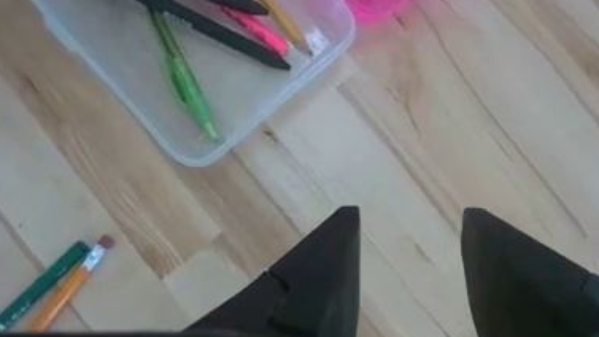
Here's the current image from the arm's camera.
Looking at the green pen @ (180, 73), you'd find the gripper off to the right in this shot.
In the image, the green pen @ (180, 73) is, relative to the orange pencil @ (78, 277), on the right.
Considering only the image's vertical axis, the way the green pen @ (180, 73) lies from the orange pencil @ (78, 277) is up.
